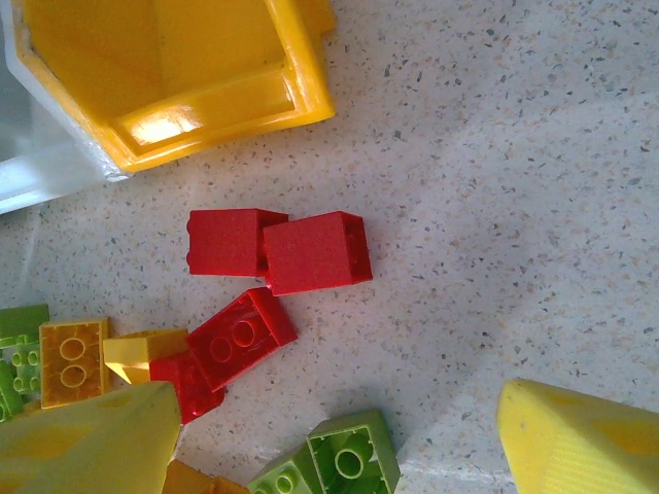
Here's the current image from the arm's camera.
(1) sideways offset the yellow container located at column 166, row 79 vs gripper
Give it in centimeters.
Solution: Should be 10 cm to the left.
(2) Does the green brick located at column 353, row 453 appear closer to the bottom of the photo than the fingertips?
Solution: Yes.
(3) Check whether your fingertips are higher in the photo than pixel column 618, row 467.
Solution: Yes.
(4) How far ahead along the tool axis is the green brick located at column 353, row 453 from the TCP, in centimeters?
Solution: Still 5 cm.
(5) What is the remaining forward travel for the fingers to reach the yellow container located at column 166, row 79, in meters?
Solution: 0.19 m.
